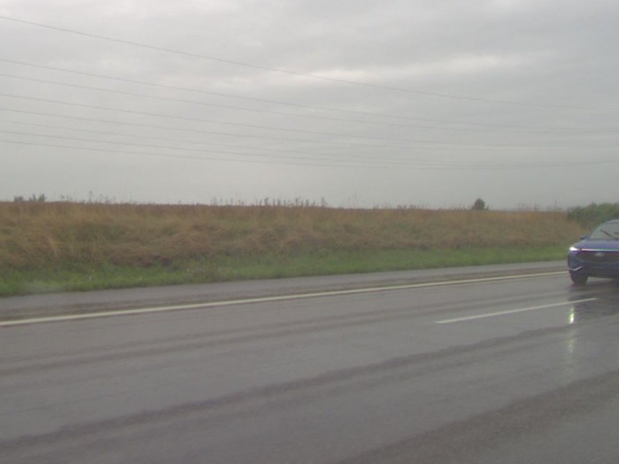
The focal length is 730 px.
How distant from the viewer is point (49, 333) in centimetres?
909

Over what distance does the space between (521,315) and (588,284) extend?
7278 mm

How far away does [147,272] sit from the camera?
19.5m

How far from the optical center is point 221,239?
23778 millimetres

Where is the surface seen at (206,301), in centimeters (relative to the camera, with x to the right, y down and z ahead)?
(-190, 123, 1315)

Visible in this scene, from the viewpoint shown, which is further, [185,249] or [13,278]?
[185,249]

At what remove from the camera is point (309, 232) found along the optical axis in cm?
2690

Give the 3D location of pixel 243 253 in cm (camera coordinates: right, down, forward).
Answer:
(-213, 64, 2315)

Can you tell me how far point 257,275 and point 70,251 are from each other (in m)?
5.08

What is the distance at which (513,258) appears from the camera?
3011cm

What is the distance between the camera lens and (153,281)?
16.8 metres

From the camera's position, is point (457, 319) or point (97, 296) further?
point (97, 296)

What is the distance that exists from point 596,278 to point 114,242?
12986 mm

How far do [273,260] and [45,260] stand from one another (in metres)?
7.75

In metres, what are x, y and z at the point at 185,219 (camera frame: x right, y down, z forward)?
(-4.30, -0.42, 24.83)

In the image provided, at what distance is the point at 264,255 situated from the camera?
23.6 metres

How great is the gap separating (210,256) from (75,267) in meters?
4.81

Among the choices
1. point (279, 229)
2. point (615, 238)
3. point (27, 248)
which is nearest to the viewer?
point (27, 248)

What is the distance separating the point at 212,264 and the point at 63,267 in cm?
475

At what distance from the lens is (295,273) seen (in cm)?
2056

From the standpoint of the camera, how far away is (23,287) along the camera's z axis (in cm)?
1422

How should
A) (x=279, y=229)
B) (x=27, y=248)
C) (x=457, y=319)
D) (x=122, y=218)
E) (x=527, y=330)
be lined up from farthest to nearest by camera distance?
(x=279, y=229), (x=122, y=218), (x=27, y=248), (x=457, y=319), (x=527, y=330)

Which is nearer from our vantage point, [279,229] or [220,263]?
[220,263]
